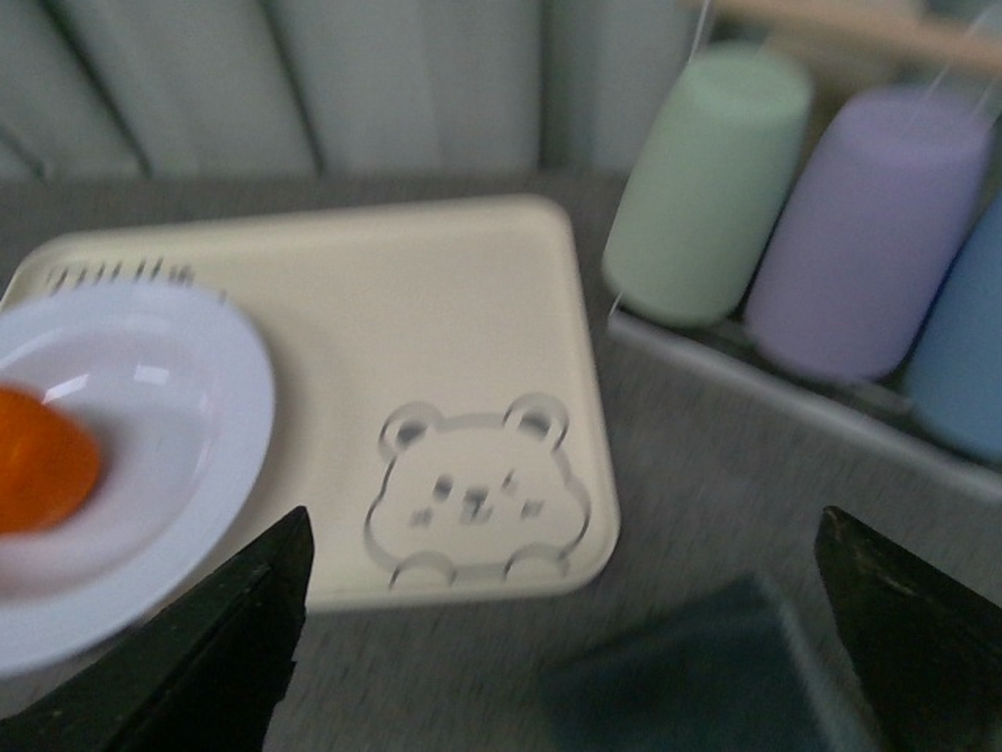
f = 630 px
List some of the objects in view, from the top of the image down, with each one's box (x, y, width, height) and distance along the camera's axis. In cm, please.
- green cup: [603, 42, 210, 284]; 26.1 cm
- purple cup: [744, 86, 249, 296]; 23.6 cm
- blue cup: [905, 196, 97, 266]; 26.1 cm
- white plate: [0, 282, 274, 393]; 38.1 cm
- orange fruit: [0, 387, 100, 147]; 30.2 cm
- dark green cloth: [543, 578, 288, 174]; 26.5 cm

